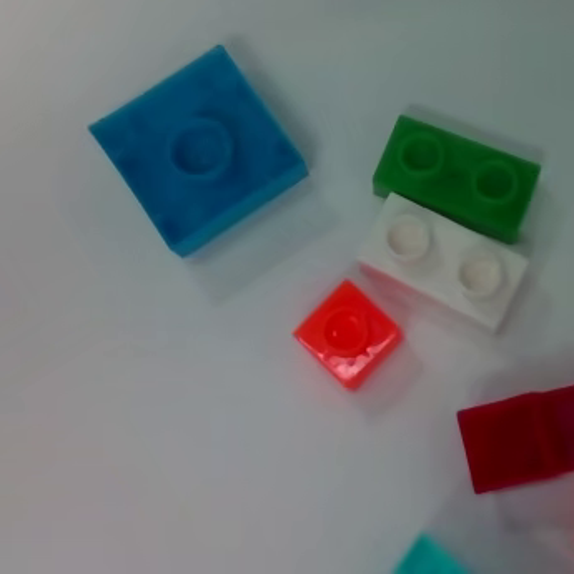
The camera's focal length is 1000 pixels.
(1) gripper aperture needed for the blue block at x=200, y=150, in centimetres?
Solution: 3
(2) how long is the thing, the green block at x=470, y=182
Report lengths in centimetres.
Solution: 3
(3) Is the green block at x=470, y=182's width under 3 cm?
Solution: yep
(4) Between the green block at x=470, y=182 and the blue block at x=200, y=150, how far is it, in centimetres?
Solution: 5
